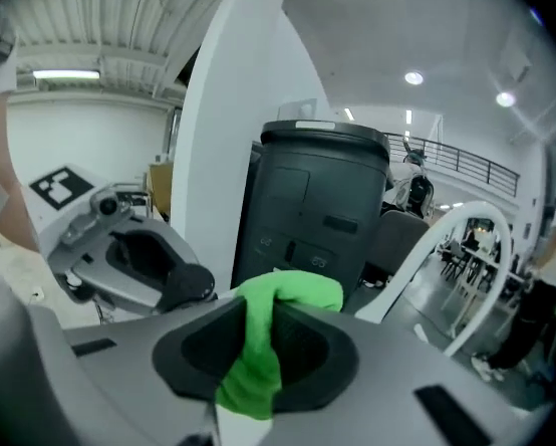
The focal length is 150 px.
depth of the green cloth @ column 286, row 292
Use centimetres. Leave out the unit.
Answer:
9.9
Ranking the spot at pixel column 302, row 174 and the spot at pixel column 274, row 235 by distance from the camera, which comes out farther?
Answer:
spot at pixel column 274, row 235
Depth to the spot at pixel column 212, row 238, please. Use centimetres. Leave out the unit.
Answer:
55.3
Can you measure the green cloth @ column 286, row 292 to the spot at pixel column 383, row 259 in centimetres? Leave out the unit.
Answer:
110.9
